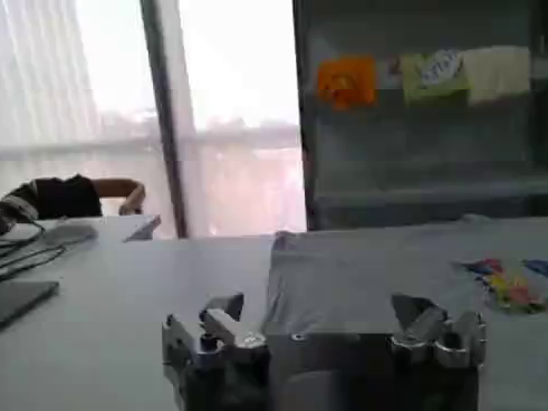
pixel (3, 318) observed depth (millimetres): 452
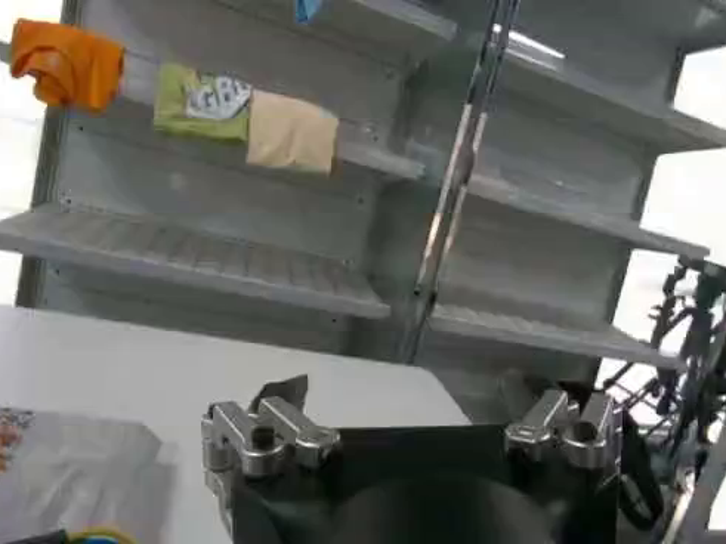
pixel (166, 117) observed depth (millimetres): 1041
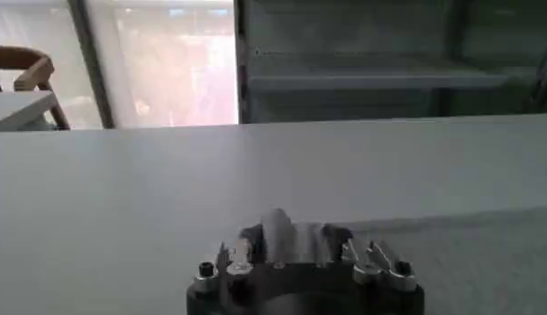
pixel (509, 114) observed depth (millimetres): 1046
